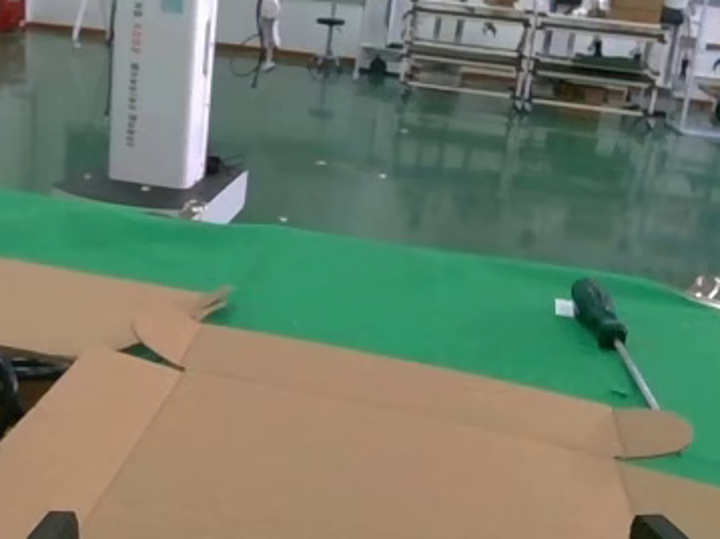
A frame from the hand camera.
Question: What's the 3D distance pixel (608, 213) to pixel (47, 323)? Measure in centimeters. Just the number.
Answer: 369

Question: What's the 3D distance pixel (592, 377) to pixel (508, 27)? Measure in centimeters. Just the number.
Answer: 587

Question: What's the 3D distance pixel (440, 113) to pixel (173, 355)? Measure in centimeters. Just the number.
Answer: 527

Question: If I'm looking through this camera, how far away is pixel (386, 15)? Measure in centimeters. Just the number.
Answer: 633

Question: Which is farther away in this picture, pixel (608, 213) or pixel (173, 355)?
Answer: pixel (608, 213)

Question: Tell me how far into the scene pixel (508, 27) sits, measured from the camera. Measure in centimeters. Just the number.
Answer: 606

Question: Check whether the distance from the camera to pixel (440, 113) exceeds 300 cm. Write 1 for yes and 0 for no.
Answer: 1

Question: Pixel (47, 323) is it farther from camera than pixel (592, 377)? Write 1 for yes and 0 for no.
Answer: 0

